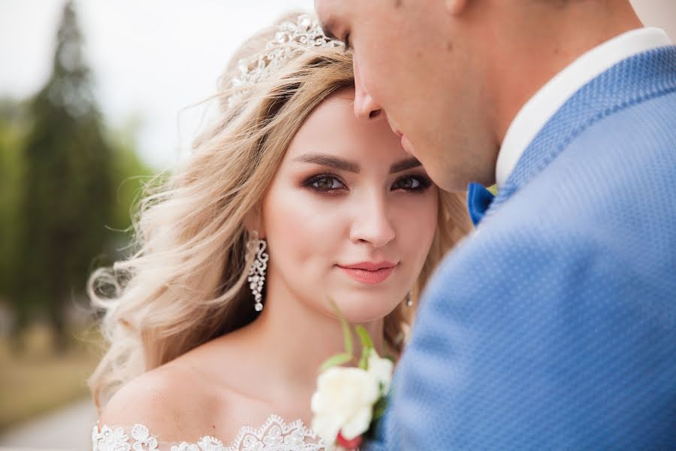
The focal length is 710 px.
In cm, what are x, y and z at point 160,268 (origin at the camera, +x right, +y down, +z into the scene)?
(-73, 18, 291)

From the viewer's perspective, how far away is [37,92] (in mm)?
11133

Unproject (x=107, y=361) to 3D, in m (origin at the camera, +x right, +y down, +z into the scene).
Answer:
(-1.06, 0.63, 3.25)

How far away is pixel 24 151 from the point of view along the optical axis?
10.9 m

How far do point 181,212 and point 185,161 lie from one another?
21cm

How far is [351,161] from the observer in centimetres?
239

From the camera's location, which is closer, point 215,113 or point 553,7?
point 553,7

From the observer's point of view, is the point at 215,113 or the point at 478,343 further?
the point at 215,113

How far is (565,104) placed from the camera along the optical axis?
132 centimetres

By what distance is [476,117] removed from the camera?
1.49 meters

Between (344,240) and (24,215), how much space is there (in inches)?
377

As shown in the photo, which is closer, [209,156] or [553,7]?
[553,7]

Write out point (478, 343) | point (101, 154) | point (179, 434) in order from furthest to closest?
point (101, 154) → point (179, 434) → point (478, 343)

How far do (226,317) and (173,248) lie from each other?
36 centimetres

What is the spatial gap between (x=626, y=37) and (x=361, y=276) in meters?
1.24

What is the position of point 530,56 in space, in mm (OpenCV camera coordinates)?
(377, -330, 1388)

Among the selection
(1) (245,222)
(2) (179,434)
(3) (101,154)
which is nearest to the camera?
(2) (179,434)

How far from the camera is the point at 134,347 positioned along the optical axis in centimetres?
311

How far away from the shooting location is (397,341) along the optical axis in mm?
3400

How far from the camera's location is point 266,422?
2.52 metres

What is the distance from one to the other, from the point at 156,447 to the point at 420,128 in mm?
1383

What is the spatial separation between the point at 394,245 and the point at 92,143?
963 centimetres

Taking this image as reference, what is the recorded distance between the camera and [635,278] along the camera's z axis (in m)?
1.12
